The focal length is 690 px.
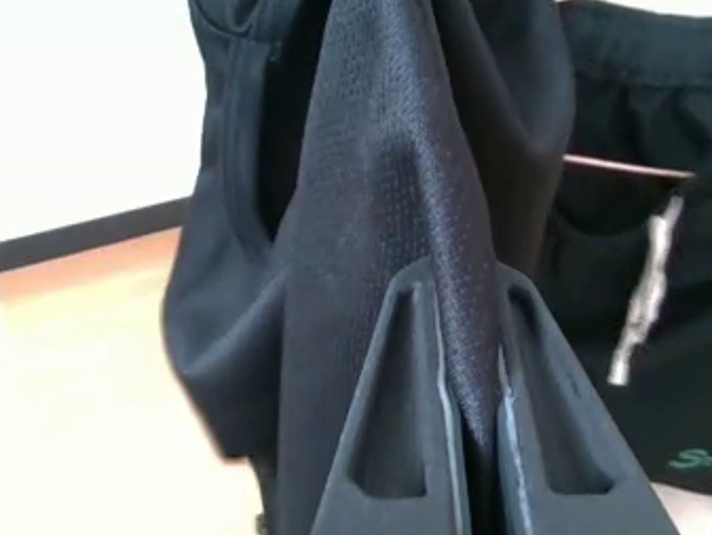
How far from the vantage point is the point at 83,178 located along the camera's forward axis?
1.863 metres

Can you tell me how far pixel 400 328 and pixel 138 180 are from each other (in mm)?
1936

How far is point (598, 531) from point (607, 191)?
0.434 meters

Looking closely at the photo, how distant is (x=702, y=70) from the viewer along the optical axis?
43.9 cm

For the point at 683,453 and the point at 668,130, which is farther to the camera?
the point at 683,453

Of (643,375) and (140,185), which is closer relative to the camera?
(643,375)

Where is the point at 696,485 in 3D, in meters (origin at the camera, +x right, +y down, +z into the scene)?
(0.341, 0.218, 0.641)

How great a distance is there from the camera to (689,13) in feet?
1.489

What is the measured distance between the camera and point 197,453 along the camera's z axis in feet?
4.681

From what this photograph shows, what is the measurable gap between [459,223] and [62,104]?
1818 mm

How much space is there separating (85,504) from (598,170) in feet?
4.028

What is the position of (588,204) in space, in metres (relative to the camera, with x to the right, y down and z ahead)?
(0.166, -0.045, 0.476)

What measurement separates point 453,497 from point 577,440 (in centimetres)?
2.0

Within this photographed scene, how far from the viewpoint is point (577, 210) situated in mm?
490

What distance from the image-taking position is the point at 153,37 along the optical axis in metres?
1.734

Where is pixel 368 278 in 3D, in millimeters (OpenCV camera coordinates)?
(3, 2, 141)

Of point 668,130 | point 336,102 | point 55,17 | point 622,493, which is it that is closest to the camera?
point 622,493

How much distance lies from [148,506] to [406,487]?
1386 millimetres

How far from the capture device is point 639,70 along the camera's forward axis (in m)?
0.452

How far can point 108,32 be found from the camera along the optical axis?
168.8cm

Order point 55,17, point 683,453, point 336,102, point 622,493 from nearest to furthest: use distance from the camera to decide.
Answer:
point 622,493 → point 336,102 → point 683,453 → point 55,17

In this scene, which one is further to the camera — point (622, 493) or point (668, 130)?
point (668, 130)

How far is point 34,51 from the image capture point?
5.383 ft
